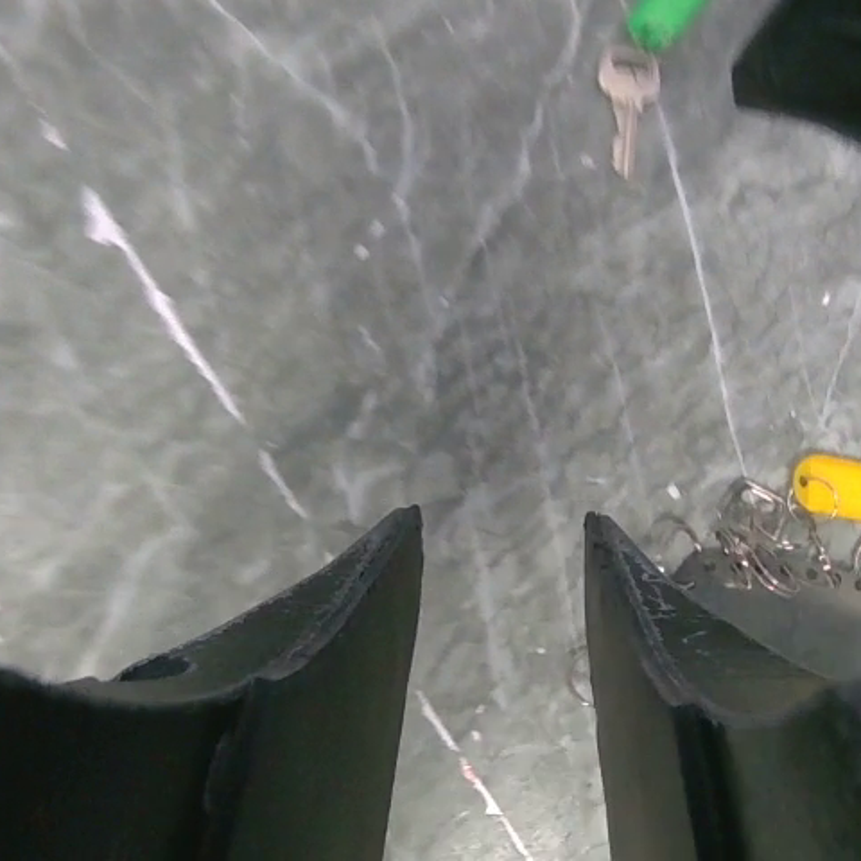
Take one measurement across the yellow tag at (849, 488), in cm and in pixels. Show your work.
True span: about 2.3 cm
Edges: (845, 520), (854, 459)
Span in pixels = sqrt((854 - 845)^2 + (520 - 459)^2) = 62 px
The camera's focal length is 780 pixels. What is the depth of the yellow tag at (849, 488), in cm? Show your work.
Depth = focal length * true span / span in pixels = 780 * 2.3 / 62 = 28.9 cm
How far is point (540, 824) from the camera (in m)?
0.266
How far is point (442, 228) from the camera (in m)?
0.289
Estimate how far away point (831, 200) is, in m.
0.309
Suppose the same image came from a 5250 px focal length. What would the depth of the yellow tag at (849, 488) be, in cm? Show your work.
Depth = focal length * true span / span in pixels = 5250 * 2.3 / 62 = 194.8 cm
